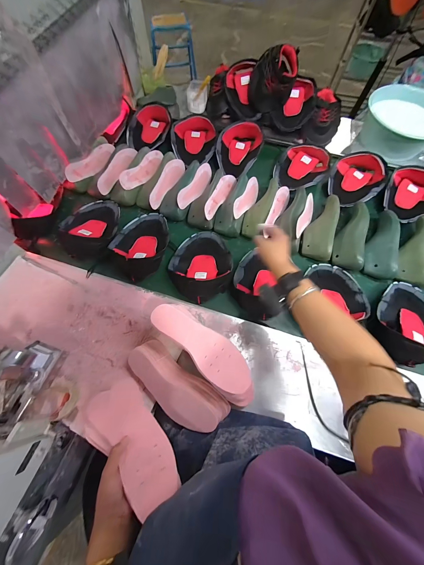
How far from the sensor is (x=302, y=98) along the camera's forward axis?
0.90 m

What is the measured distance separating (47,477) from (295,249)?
0.84 meters

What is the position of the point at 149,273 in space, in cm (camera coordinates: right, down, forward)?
(-19.4, -2.8, 69.2)

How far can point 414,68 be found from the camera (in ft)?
3.03

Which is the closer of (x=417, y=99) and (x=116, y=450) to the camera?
(x=116, y=450)

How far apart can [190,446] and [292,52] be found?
1.23m

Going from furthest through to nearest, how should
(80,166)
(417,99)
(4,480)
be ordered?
1. (417,99)
2. (80,166)
3. (4,480)

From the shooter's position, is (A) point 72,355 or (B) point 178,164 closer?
(A) point 72,355

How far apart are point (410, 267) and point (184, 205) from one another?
2.413 feet

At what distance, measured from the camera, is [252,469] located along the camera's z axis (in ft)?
0.78

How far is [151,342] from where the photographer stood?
1.778 feet

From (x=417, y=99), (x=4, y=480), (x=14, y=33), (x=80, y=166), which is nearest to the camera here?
(x=4, y=480)

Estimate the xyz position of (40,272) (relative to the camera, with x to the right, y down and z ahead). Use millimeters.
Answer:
(-490, -28, 638)

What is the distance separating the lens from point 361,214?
737 millimetres

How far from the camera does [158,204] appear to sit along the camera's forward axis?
0.76 meters

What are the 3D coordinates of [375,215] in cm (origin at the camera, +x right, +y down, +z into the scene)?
(56.9, -23.1, 77.6)

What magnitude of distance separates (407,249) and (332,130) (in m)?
0.57

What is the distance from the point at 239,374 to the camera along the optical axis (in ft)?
1.48

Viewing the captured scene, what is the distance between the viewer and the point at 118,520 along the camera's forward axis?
0.35 m

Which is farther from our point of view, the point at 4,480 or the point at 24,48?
the point at 24,48

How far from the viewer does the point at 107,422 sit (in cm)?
43.4

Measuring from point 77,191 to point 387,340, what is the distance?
1096 millimetres

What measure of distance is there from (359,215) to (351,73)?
217.9 cm
